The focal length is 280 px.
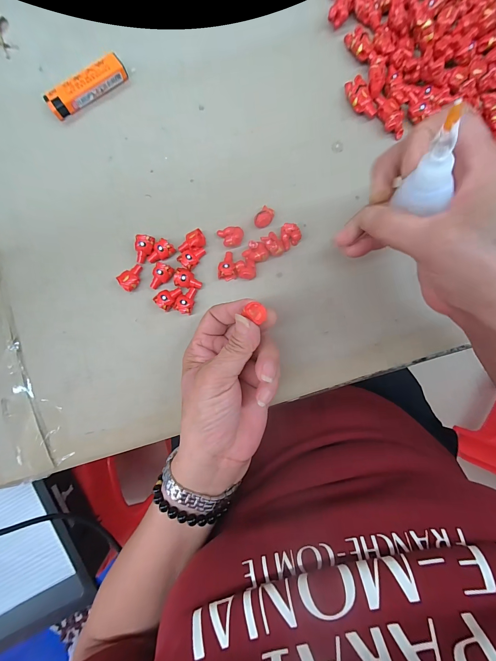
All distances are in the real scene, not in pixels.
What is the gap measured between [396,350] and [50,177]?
1.213ft

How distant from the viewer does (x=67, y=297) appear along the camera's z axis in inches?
10.51

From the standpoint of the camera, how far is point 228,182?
10.88 inches

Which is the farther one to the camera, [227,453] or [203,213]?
[203,213]

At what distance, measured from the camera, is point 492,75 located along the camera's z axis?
258 mm

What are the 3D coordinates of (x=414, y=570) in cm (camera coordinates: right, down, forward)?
(9.1, 13.1, 15.4)

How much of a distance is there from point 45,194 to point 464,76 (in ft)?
1.32

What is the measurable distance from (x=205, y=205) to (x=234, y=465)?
0.768 ft

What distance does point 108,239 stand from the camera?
0.27m

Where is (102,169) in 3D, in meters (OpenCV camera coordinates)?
(-0.139, -0.154, 0.271)

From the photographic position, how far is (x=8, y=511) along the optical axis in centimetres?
54.3

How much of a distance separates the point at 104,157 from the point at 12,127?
0.09m

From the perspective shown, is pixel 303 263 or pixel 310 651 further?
pixel 303 263

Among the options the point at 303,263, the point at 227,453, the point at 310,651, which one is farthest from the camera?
the point at 303,263

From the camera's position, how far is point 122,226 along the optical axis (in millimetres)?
269

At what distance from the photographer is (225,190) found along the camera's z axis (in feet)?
0.91

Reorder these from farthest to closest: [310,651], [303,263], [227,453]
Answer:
[303,263] > [227,453] > [310,651]

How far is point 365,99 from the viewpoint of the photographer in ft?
0.84

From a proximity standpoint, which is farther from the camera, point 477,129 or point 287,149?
point 287,149

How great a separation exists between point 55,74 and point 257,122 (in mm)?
214

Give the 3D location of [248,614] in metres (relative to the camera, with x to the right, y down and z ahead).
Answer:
(0.000, 0.158, 0.157)

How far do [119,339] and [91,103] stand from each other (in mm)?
236

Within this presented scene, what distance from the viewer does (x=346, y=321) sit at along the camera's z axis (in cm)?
26.8
